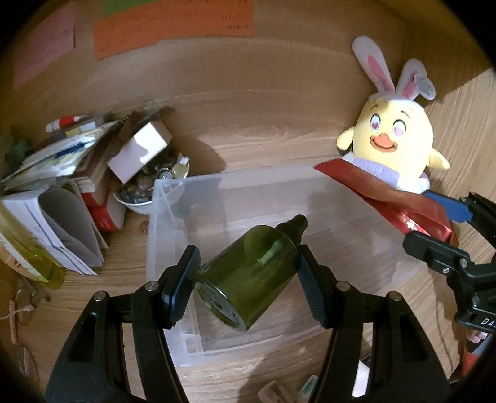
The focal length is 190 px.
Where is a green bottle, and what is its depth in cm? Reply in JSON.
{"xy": [248, 267], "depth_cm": 8.6}
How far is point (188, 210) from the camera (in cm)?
20.3
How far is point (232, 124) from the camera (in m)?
0.266
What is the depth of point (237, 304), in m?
0.071
